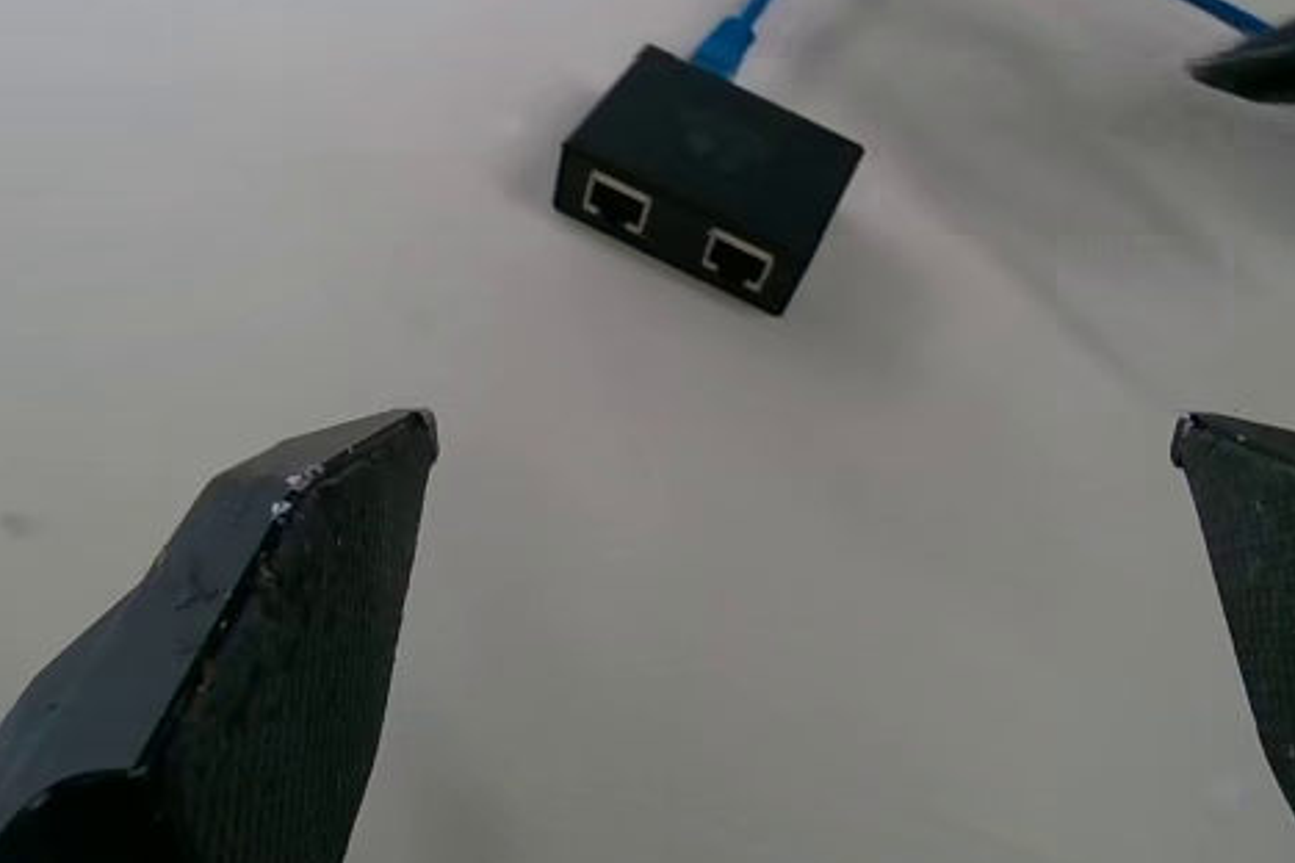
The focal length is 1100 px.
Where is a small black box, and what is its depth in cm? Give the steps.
Location: (687, 167)
Opposite edges: (588, 117), (821, 234)
Span in pixels = √((821 − 588)² + (234 − 117)²) = 261 px
Physical span ≈ 5.2 cm
Distance from the camera = focal length × physical span / span in pixels = 1100 × 5.2 / 261 = 21.9 cm
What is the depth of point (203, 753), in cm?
5.9
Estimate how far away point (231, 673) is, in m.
0.062
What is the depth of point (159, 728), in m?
0.057
